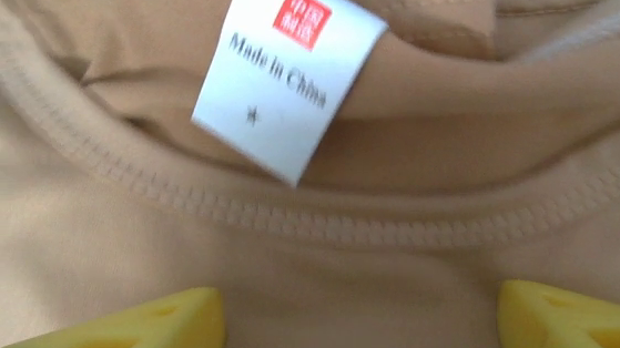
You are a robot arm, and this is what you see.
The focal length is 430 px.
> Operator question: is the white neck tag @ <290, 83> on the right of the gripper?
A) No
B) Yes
A
